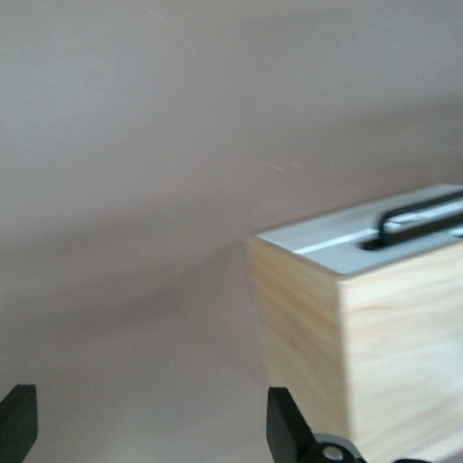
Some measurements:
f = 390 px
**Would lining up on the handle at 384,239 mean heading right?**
Yes.

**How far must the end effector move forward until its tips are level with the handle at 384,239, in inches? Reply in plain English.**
To be level with the handle at 384,239, the gripper must still advance 10.5 in.

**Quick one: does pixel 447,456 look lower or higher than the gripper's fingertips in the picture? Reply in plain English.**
Pixel 447,456 is lower in the picture.

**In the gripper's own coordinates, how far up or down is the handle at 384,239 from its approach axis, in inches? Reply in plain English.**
The up/down offset of the handle at 384,239 from the tool axis, in gripper coordinates, is 1.8 in up.

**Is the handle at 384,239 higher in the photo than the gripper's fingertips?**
Yes.

